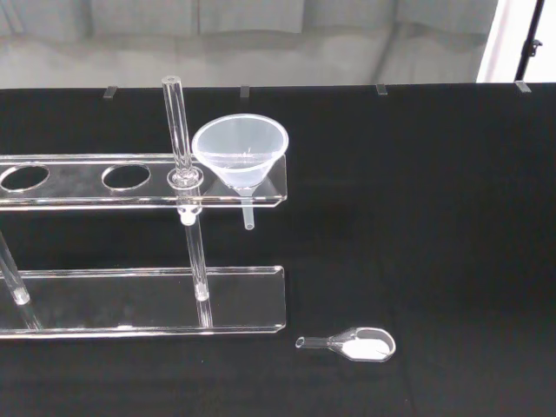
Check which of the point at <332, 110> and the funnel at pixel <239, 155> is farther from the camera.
The point at <332, 110> is more distant.

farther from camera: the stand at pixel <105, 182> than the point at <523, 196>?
No.

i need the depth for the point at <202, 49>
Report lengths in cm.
Somewhere near 117.7 cm.

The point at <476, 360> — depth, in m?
It's about 0.576 m away.

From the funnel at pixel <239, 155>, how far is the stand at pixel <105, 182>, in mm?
138 mm or so.

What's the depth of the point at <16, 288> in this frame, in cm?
It's roughly 62.2 cm from the lens.

